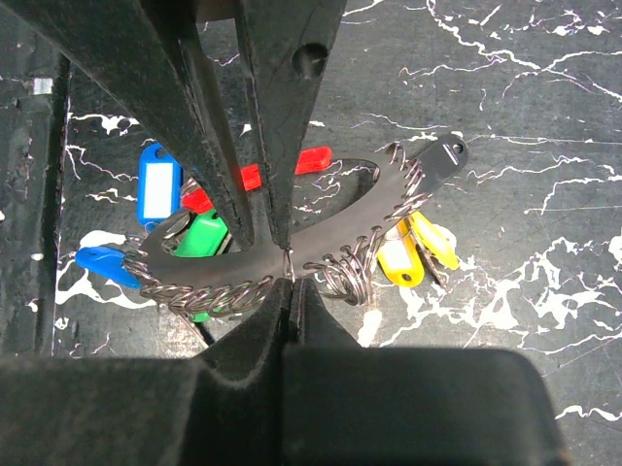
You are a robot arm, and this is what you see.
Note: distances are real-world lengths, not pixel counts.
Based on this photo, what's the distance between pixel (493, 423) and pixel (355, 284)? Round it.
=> 13 cm
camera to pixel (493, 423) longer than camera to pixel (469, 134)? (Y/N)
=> N
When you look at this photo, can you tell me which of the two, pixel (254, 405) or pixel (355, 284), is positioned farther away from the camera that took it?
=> pixel (355, 284)
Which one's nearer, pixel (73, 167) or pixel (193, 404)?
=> pixel (193, 404)
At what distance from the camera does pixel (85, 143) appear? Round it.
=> 23 cm
